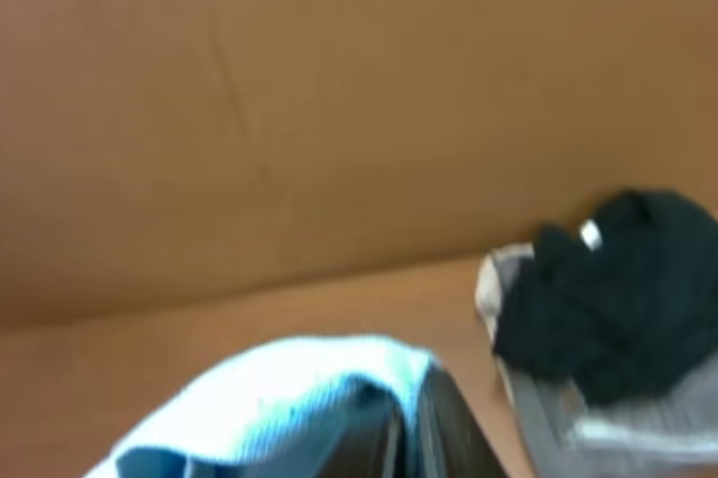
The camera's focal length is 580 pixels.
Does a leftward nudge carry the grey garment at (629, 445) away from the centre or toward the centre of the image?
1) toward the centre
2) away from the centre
1)
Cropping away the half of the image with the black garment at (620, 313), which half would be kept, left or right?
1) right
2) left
2)
